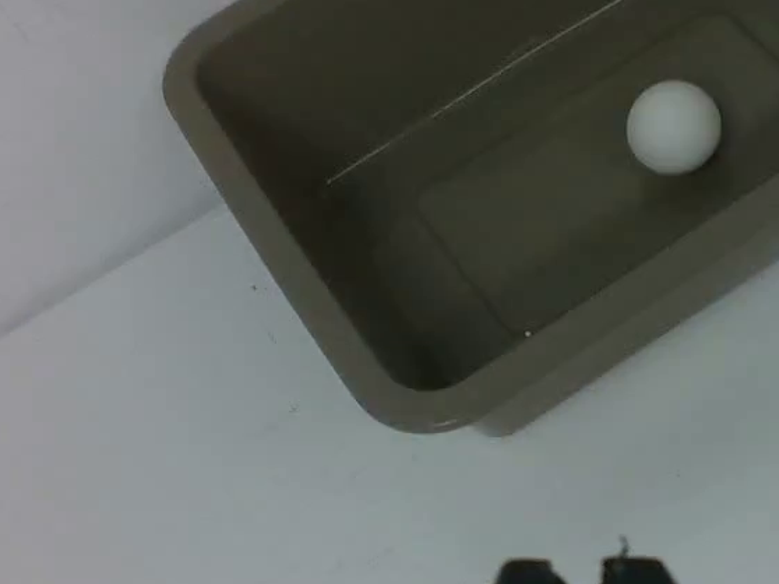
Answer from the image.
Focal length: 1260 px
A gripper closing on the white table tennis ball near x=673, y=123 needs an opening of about 1.5 inches.
